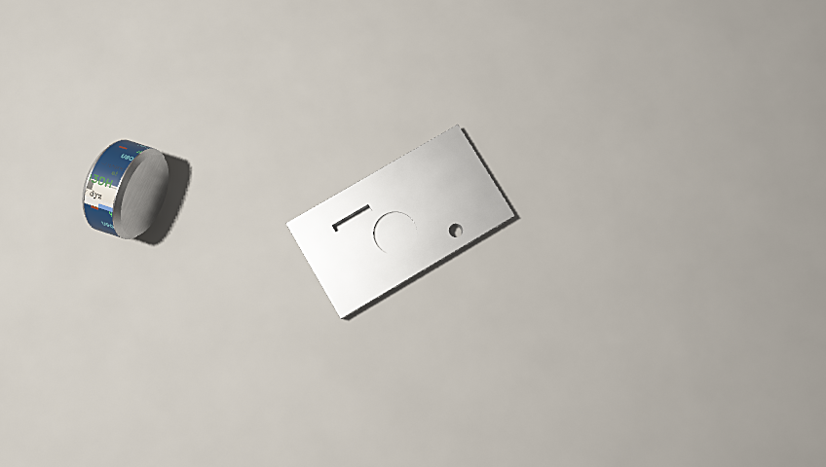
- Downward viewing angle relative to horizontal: 82°
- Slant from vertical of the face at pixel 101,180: 88°
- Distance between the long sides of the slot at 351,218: 0.008 metres
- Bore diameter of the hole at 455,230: 0.013 metres
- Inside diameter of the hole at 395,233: 0.041 metres
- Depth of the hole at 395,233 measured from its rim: 0.003 metres
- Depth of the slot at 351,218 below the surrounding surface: 0.011 metres
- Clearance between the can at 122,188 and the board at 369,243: 0.120 metres
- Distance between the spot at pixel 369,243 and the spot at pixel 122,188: 0.215 metres
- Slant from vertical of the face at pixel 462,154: 90°
